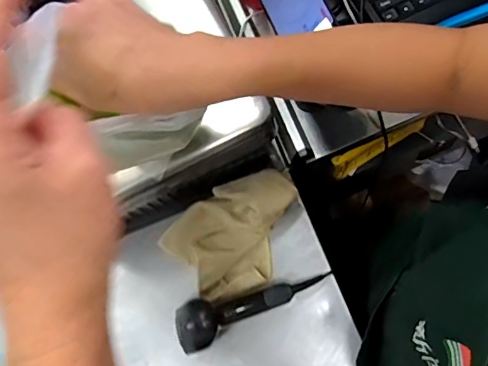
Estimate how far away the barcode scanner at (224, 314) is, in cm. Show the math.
Endpoints: (183, 351), (329, 270)
Real size ≈ 21.6 cm
Size in pixels = √((329 − 183)² + (351 − 270)²) = 167 px
Focal length ≈ 460 px
Depth = focal length × real size ÷ size in pixels = 460 × 21.6 ÷ 167 = 59.5 cm
